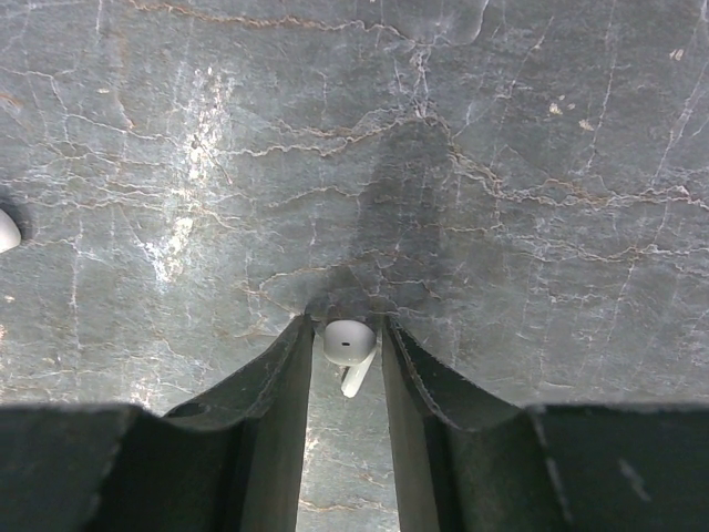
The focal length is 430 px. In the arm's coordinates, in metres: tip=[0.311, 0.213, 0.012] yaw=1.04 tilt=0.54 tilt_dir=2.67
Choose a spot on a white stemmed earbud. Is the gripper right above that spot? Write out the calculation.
White stemmed earbud: pixel (350, 340)
Where the gripper would land: (346, 327)
Error right in the image ~ 0.002 m
Error up in the image ~ -0.003 m
Image right, in the arm's axes = (cos(yaw), sin(yaw)) = (cos(1.04), sin(1.04)) = (0.506, 0.862)
Image up, in the arm's axes = (-sin(yaw), cos(yaw)) = (-0.862, 0.506)
Move = error right * image right + error up * image up = 0.002 * (0.506, 0.862) + (-0.003) * (-0.862, 0.506) = (0.004, 0.000) m
Goal = tip + move = (0.311, 0.213) + (0.004, 0.000) = (0.315, 0.213) m
Distance to move = sqrt(0.004**2 + 0.000**2) = 0.004 m
Lined up (within 0.02 m)? 0.004 < 0.02, so yes
